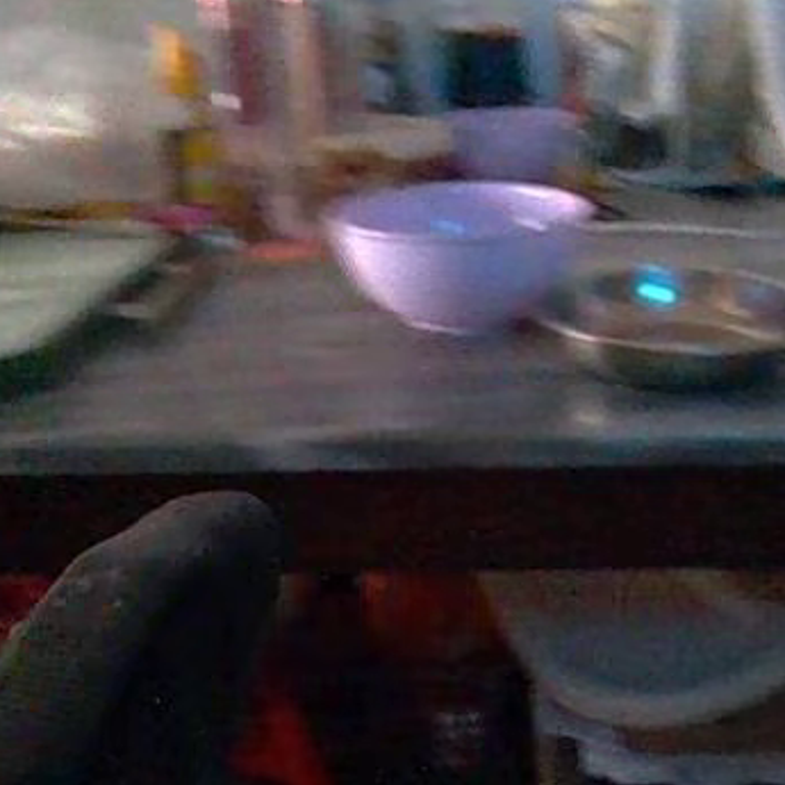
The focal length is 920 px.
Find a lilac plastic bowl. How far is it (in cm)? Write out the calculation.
Location: (453, 255)
Edges: (337, 258), (572, 258)
Span in the image = 572 - 337 = 235 px
Physical span ≈ 12.5 cm
Depth = focal length × physical span / span in the image = 920 × 12.5 / 235 = 48.9 cm
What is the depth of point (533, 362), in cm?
47.6
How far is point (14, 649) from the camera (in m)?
0.066
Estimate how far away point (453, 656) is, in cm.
97.3
